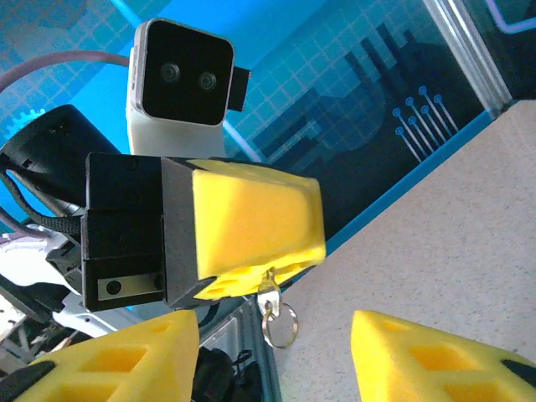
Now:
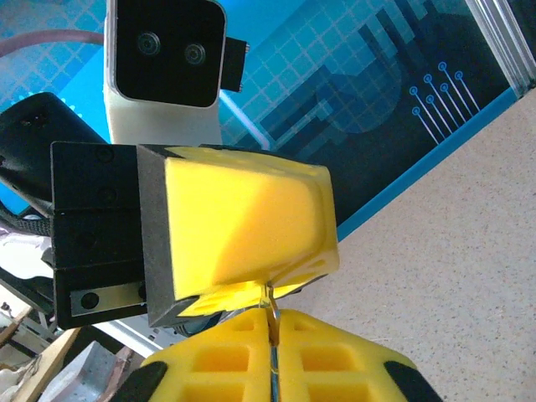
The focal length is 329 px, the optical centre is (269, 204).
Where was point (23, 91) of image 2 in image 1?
[24, 108]
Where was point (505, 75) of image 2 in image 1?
[480, 99]
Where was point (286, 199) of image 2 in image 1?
moved
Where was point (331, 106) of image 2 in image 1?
[320, 126]
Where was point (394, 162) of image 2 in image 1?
[380, 178]
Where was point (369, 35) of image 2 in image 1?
[355, 61]
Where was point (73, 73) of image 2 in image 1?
[74, 91]
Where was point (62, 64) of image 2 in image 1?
[66, 82]
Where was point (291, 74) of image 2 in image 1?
[282, 95]
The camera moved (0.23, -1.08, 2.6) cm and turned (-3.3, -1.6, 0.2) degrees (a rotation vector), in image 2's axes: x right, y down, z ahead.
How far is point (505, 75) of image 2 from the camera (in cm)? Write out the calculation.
Match in image 1: (480, 99)
Lens distortion: small
With the camera's turn undone = (480, 99) rotated by (3.3, 1.6, -0.2) degrees = (497, 75)
Disparity in x = 497 - 505 = -8 px, too small to triangulate
Estimated depth ≈ 69.6 cm
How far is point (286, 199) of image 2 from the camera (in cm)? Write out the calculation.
Match in image 1: it moved, so can't triangulate
Estimated depth ≈ 6.9 cm
